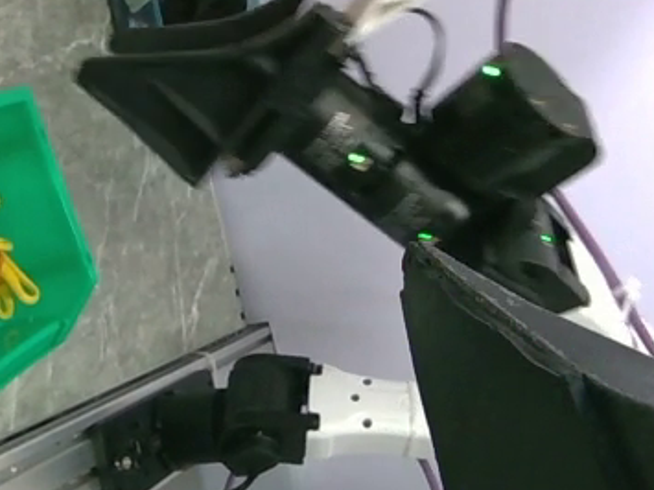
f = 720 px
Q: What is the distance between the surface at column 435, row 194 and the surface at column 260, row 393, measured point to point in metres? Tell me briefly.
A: Just about 0.273 metres.
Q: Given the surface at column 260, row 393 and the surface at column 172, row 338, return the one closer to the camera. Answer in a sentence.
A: That would be the surface at column 260, row 393.
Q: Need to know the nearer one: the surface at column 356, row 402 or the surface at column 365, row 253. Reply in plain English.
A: The surface at column 356, row 402, by the look of it.
